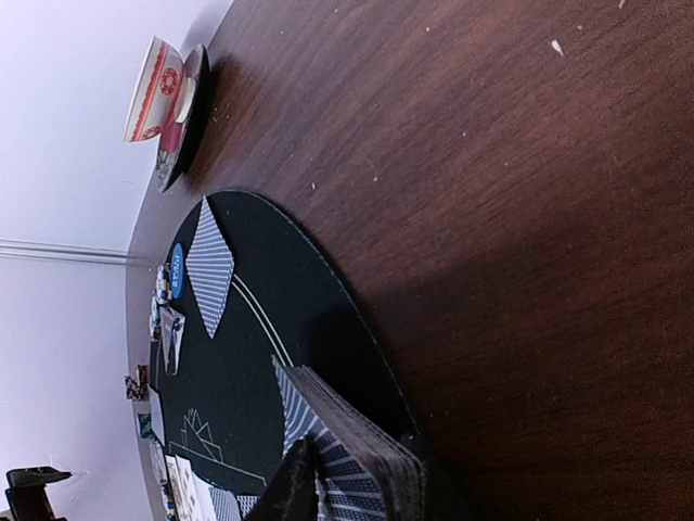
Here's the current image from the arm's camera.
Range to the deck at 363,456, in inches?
2.9in
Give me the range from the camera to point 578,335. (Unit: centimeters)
6.8cm
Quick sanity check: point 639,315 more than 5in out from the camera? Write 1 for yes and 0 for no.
0
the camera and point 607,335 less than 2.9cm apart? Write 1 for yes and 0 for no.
0
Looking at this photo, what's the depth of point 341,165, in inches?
5.4in
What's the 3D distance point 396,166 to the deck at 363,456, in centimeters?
8.5cm
